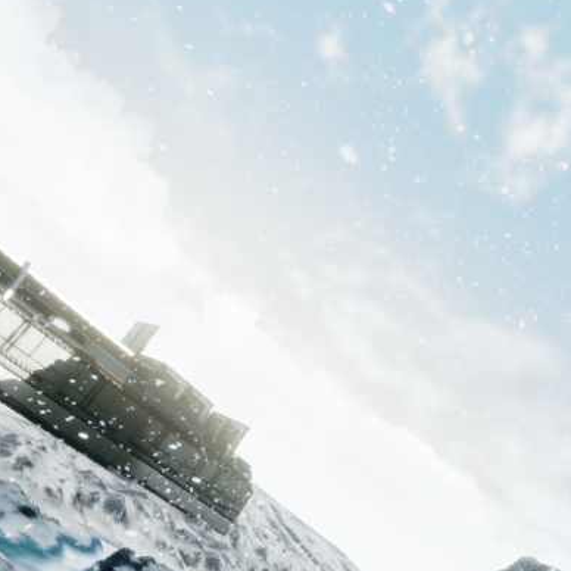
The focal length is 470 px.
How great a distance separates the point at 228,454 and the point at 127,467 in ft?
16.9

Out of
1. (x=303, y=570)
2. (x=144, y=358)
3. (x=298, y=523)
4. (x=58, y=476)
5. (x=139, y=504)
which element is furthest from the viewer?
(x=298, y=523)

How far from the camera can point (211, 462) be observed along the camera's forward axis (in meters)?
20.9

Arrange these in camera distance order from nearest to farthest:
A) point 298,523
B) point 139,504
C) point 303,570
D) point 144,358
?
point 139,504 → point 144,358 → point 303,570 → point 298,523

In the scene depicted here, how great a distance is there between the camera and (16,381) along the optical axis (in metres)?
16.2

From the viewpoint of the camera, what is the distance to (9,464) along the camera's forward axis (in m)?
11.1

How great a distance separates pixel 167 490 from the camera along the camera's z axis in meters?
19.6

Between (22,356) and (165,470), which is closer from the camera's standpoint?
(22,356)

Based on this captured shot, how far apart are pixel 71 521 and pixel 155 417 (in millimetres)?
8003

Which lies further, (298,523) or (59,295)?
(298,523)

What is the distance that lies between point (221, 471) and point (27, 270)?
1231 cm

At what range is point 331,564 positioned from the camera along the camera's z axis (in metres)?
44.3

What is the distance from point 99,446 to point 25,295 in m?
8.35

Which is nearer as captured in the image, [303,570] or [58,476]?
[58,476]

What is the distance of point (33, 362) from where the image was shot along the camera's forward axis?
16506 mm

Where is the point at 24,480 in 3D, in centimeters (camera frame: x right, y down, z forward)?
(-664, 499, 1105)

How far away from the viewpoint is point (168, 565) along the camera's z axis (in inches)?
552

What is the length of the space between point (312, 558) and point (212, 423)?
22521mm

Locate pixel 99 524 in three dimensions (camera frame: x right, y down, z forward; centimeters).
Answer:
(-550, 709, 1283)

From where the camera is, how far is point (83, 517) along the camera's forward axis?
12104mm

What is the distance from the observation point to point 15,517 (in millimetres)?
9272

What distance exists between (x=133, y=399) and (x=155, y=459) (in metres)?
2.92

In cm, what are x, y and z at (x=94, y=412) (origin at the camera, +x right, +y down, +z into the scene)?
(-761, 515, 1779)
